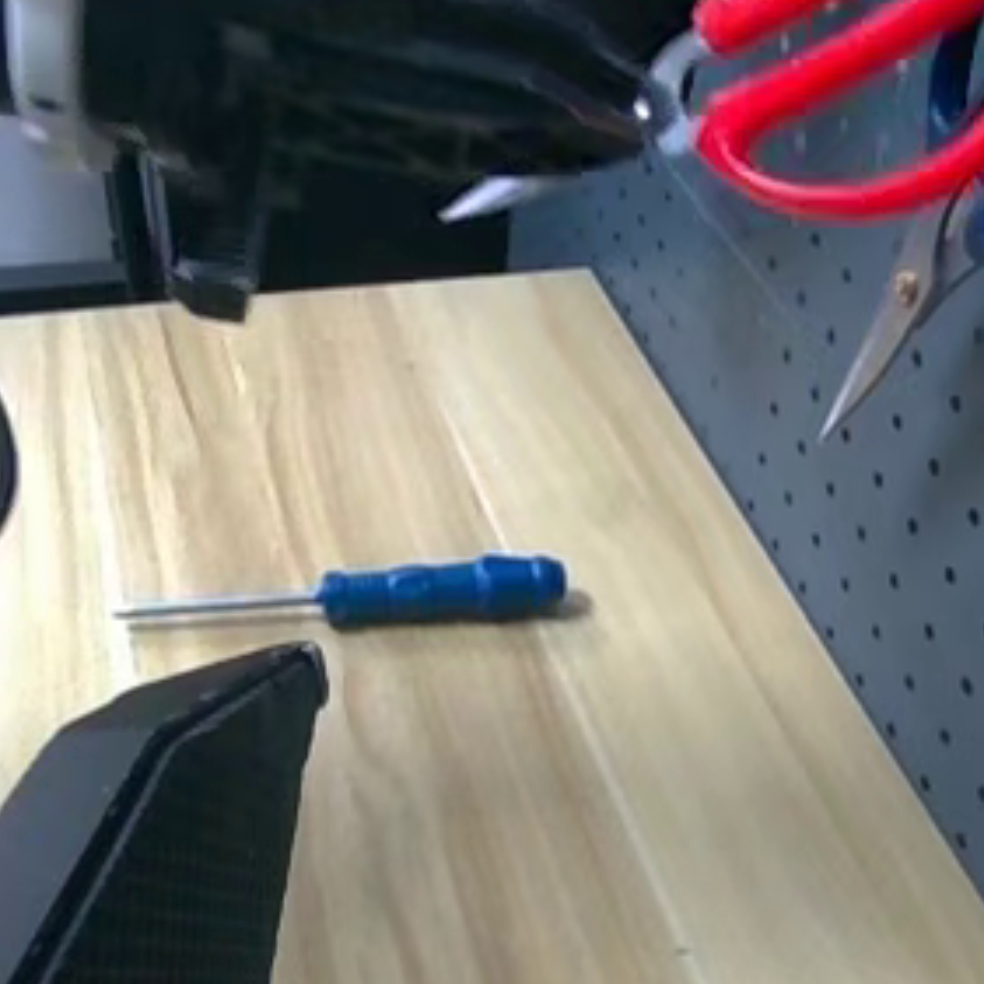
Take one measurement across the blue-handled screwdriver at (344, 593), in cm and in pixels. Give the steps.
Physical span ≈ 14.9 cm
Opposite edges: (137, 604), (564, 583)
Apparent span = √((564 - 137)² + (604 - 583)²) = 428 px
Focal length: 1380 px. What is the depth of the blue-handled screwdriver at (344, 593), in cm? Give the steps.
Distance from the camera = focal length · physical span / apparent span = 1380 · 14.9 / 428 = 48.0 cm
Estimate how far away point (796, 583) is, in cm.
52.6
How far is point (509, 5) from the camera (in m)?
0.28
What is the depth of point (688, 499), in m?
0.56
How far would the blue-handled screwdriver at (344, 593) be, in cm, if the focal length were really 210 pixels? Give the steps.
Distance from the camera = focal length · physical span / apparent span = 210 · 14.9 / 428 = 7.3 cm
